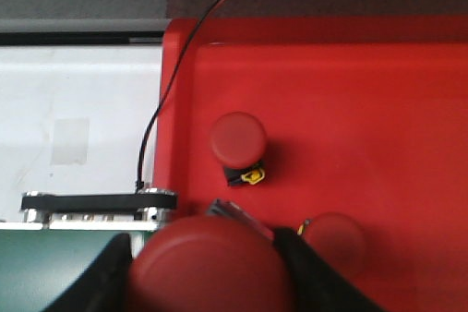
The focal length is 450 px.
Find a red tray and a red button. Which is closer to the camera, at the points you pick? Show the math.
Red tray: pixel (375, 107), depth ~ 36.5 cm
Red button: pixel (237, 135), depth ~ 29.2 cm
Compare the depths: 29.2 < 36.5
Closer: red button
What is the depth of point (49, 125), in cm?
39.2
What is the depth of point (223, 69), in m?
0.39
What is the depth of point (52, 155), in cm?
38.3
